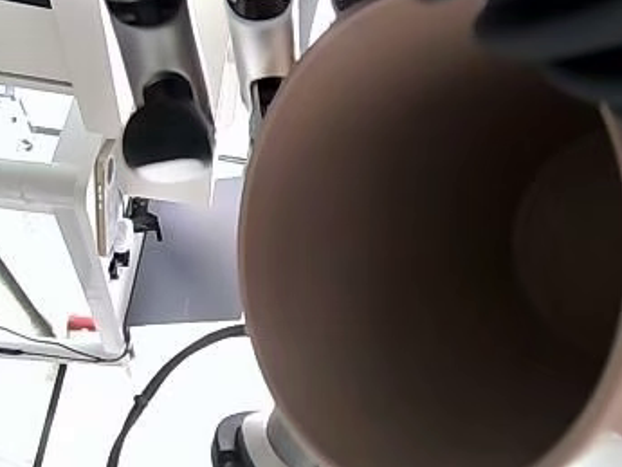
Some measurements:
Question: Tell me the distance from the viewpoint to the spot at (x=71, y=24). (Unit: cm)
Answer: 45.4 cm

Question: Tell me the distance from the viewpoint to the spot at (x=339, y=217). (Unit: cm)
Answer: 14.7 cm

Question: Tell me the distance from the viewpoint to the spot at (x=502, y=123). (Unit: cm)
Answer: 14.6 cm

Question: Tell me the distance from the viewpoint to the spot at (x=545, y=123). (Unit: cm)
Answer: 14.9 cm

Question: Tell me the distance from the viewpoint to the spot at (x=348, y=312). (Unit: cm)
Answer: 14.8 cm

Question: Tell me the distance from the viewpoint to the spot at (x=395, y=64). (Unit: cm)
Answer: 12.4 cm

